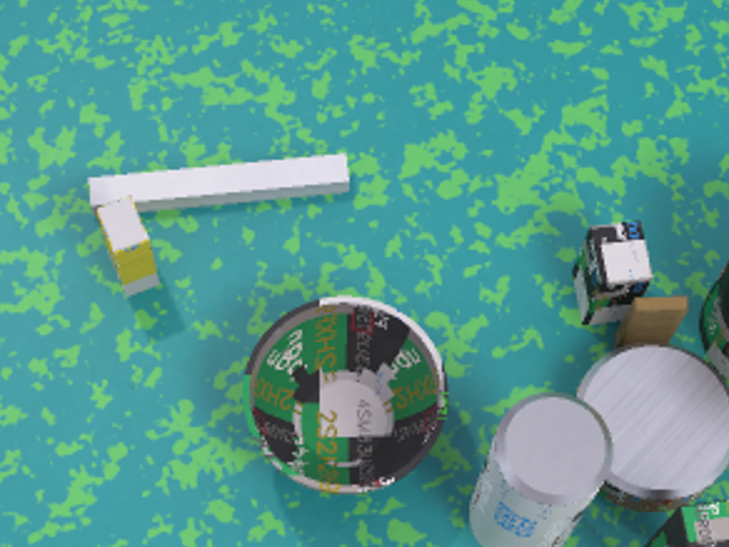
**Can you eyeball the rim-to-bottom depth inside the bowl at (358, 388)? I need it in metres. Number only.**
0.049

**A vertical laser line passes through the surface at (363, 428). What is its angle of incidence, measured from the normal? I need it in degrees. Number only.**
0

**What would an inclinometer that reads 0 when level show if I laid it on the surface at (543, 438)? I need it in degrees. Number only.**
0

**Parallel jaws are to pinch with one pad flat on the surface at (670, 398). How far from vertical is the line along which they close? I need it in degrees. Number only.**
0

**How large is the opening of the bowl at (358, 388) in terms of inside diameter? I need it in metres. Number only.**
0.096

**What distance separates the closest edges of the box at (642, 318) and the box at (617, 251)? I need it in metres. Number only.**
0.008

